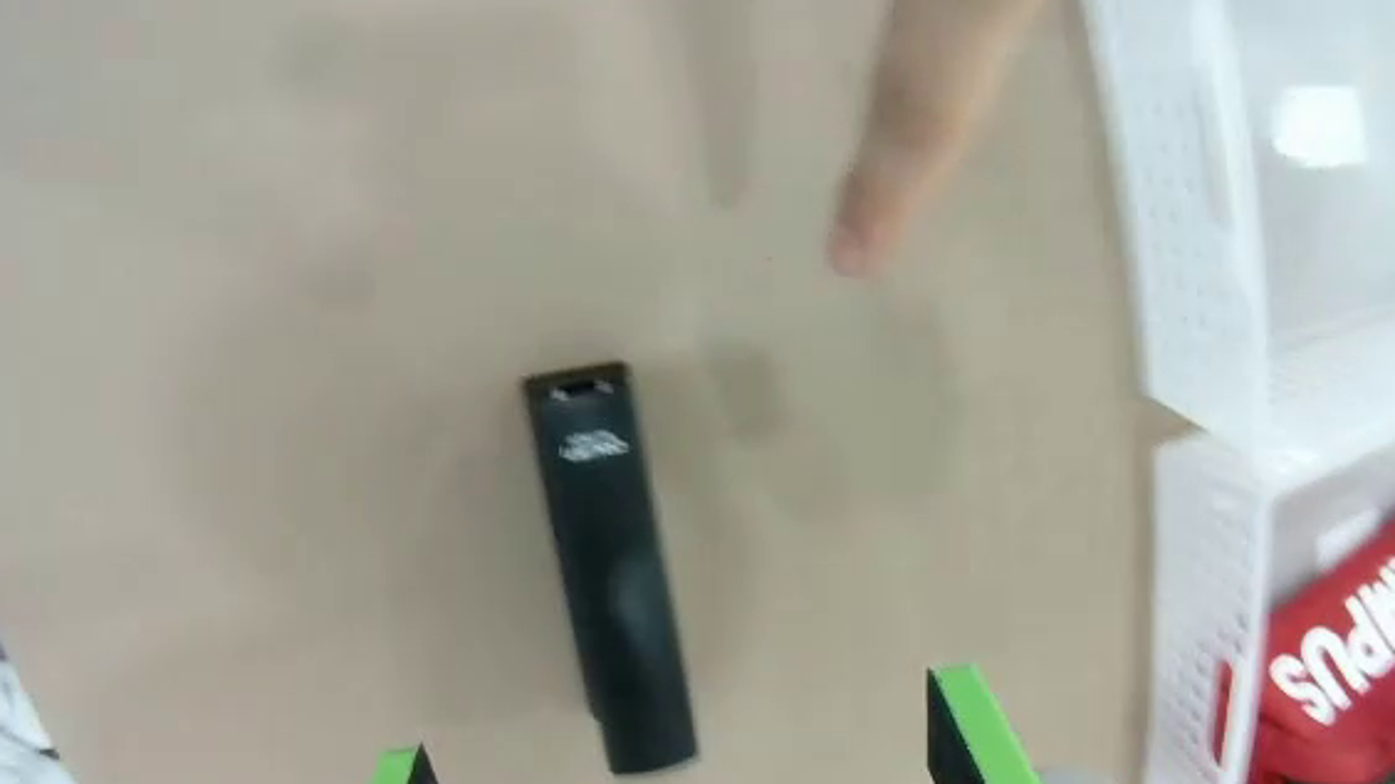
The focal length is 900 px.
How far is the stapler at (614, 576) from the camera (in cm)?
26.1
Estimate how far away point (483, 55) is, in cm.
23.8
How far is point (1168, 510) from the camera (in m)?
0.315
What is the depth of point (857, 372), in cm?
28.7
